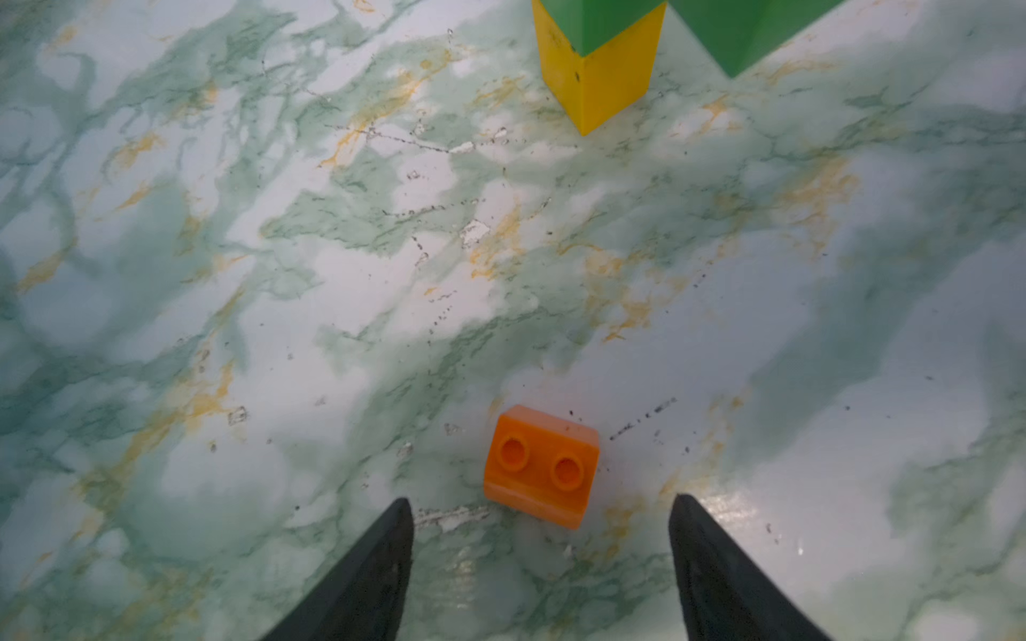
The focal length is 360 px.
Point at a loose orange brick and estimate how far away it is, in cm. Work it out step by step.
Pixel: (541, 466)
Opposite edges: (489, 449), (592, 482)
Span in the image = √((592 − 489)² + (482 − 449)²) = 108 px
Physical span ≈ 3.3 cm
Depth = focal length × physical span ÷ span in the image = 360 × 3.3 ÷ 108 = 11.0 cm
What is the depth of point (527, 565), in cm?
13.1
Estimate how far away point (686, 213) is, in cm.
14.2
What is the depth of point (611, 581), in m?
0.128
